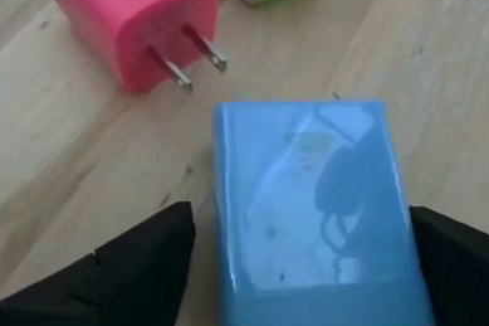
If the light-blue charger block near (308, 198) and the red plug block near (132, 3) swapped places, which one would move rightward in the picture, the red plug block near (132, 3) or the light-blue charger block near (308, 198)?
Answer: the red plug block
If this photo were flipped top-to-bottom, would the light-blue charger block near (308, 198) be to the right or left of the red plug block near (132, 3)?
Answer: right
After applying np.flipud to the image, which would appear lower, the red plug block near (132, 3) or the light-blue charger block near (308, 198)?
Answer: the red plug block
